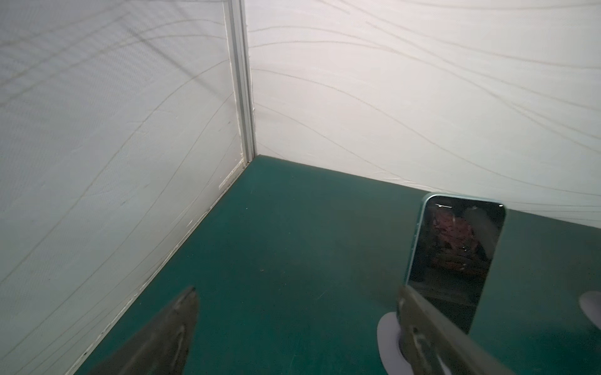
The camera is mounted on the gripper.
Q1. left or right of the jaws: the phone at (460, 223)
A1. Right.

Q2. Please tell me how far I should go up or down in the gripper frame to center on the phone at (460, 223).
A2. 0.035 m down.

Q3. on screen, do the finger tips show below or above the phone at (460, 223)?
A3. Below.

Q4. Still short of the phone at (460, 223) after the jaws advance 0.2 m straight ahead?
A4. No.

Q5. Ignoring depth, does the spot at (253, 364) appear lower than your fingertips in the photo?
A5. Yes.

